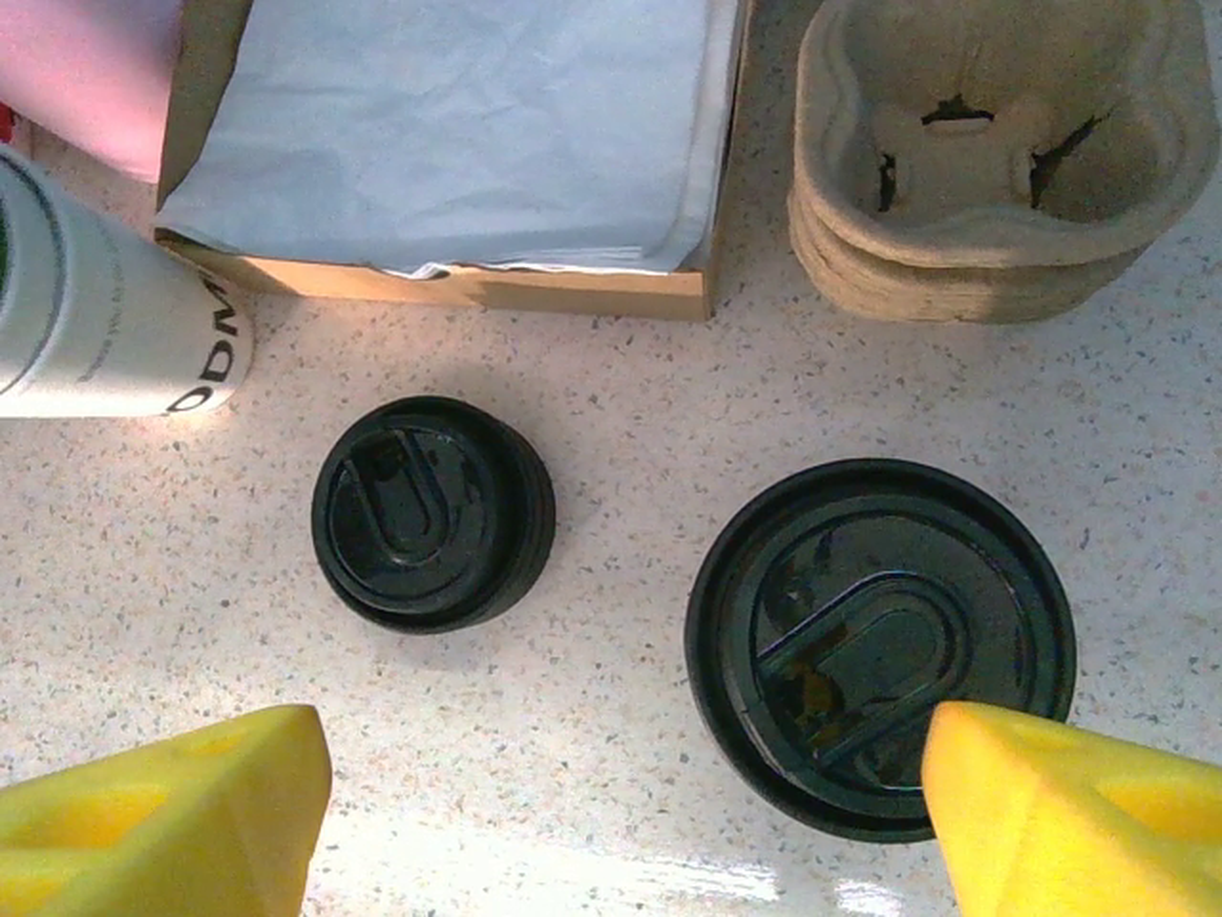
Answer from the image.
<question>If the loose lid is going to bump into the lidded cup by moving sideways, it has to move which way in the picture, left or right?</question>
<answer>right</answer>
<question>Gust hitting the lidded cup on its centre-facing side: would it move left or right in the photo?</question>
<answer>right</answer>
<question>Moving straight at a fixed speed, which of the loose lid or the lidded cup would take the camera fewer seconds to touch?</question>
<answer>the lidded cup</answer>
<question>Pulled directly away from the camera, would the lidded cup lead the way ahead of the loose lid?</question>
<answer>no</answer>
